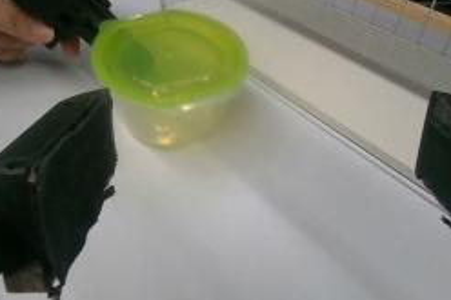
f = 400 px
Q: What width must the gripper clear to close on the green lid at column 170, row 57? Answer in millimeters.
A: 107 millimeters
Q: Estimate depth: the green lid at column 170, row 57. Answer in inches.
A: 11.6 inches
